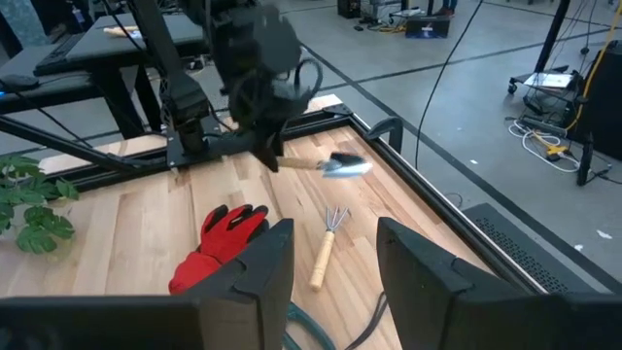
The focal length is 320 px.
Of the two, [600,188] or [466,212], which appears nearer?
[466,212]

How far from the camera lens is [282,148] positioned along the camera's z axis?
1.668 ft

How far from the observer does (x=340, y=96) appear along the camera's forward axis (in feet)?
9.712

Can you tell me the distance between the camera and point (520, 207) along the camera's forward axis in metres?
1.709

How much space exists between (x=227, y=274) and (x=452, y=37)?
488.3cm

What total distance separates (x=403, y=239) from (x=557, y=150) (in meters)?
2.526

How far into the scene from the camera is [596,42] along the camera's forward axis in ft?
11.674

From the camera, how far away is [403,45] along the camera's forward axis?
13.207 feet

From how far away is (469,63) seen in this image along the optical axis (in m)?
3.412

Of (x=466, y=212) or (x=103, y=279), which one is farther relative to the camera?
(x=466, y=212)

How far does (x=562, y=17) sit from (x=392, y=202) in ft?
9.980

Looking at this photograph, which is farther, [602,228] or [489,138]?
[489,138]

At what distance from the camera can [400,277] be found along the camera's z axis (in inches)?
3.33

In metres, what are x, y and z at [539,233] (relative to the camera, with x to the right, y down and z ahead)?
(1.160, 0.284, 1.558)

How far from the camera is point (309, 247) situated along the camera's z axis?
49.3 cm

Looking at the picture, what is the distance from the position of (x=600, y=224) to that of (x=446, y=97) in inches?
62.38

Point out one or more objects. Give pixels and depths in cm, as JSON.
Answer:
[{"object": "hand rake", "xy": [326, 248], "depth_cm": 46.8}, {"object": "red glove", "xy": [218, 244], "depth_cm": 44.6}]

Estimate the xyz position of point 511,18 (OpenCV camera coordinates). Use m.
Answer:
(3.015, -2.342, 4.607)
